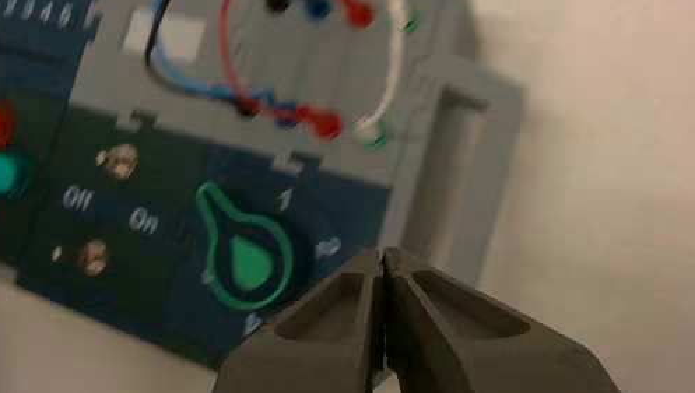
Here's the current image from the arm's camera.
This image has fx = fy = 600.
- what is distance of the spot at <67, 382> to the camera
(Unit: meters)
- 0.423 meters
- distance the spot at <529, 220> and the spot at <505, 386>
(Unit: meters)
- 0.272 meters
- Which one's nearer, the spot at <505, 386> or the spot at <416, 283>?
- The spot at <505, 386>
- Which of the two, the spot at <80, 207> or the spot at <498, 158>, is further from the camera?
- The spot at <80, 207>
- quick check: the spot at <298, 150> or the spot at <529, 220> closer to cam?
- The spot at <298, 150>
